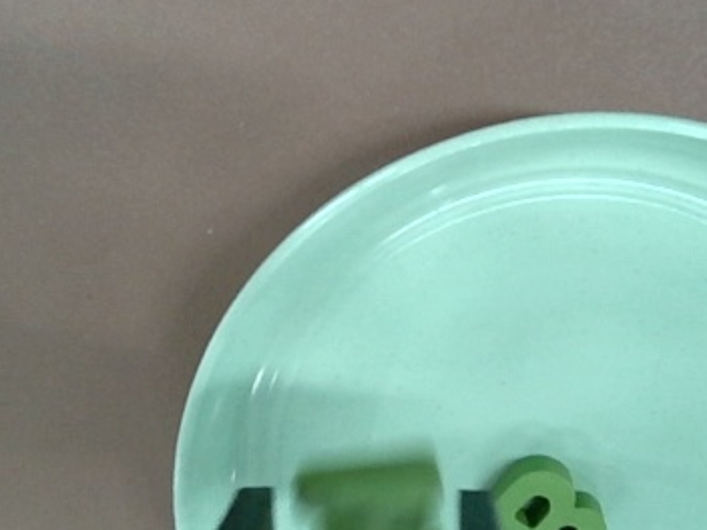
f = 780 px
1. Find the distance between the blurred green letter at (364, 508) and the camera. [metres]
0.203
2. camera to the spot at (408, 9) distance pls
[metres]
0.184
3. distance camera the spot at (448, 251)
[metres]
0.192
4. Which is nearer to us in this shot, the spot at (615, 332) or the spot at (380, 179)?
spot at (380, 179)
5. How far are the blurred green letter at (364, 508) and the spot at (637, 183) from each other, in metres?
0.108
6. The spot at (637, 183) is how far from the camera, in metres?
0.180
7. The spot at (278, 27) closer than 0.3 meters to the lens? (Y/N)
Y
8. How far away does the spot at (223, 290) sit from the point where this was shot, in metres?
0.207
